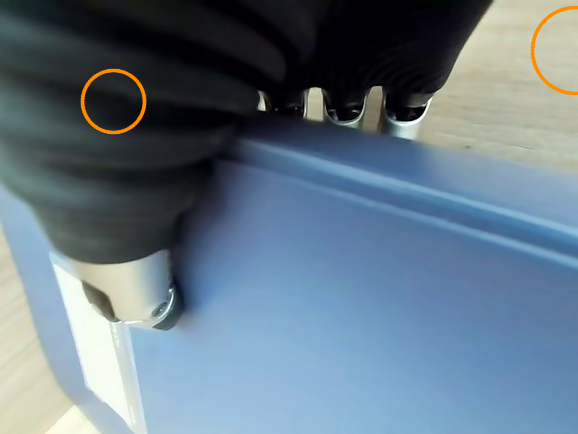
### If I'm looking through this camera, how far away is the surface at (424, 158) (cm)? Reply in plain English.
The surface at (424, 158) is at a depth of 6.3 cm.

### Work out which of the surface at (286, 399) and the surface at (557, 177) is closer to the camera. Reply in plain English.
Depth-wise, of the surface at (286, 399) and the surface at (557, 177), the nearer is the surface at (557, 177).

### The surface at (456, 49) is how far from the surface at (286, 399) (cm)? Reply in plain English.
Measured point to point, the surface at (286, 399) and the surface at (456, 49) are 11.0 cm apart.

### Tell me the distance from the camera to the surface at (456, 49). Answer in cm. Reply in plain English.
The scene depth at the surface at (456, 49) is 7.0 cm.

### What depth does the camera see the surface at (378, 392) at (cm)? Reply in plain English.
The scene depth at the surface at (378, 392) is 7.5 cm.

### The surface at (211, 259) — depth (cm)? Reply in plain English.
Relative to the camera, the surface at (211, 259) sits at a depth of 8.8 cm.

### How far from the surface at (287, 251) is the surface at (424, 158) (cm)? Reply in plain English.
A string stretched from the surface at (424, 158) to the surface at (287, 251) would measure 3.8 cm.

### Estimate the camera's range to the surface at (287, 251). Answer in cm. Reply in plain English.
From the lens, the surface at (287, 251) is about 7.4 cm away.

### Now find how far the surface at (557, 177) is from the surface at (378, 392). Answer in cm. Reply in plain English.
Measured in 3D, the distance from the surface at (378, 392) to the surface at (557, 177) is 6.4 cm.

